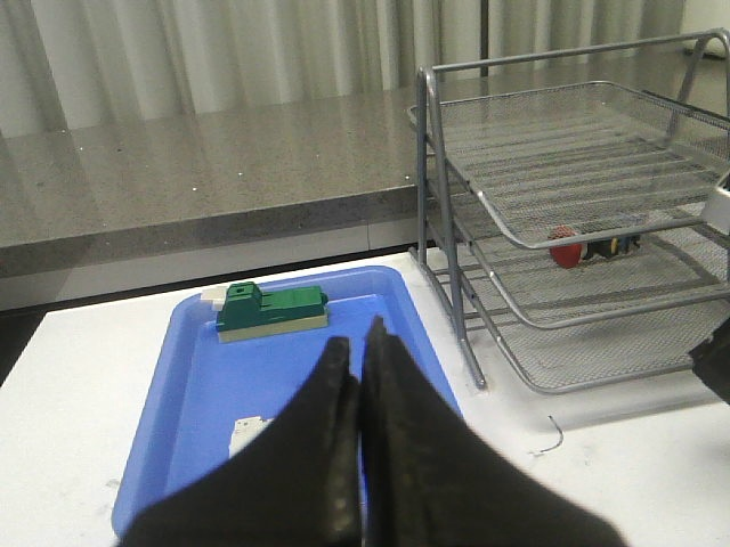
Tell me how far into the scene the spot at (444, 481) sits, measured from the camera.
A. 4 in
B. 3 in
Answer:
B
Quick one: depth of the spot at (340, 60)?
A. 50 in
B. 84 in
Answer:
A
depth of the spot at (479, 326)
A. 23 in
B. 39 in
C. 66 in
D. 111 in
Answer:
A
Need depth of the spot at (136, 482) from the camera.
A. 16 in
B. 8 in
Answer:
A
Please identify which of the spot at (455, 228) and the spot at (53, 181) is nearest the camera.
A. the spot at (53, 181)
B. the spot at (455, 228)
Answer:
B
